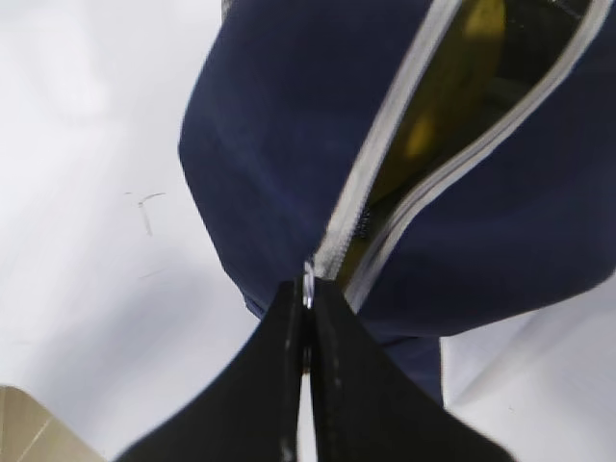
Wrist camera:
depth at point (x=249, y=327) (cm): 31.4
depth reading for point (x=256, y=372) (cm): 7.8
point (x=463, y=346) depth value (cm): 29.2
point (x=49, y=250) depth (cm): 35.9
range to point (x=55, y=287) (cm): 34.6
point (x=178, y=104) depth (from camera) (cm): 40.0
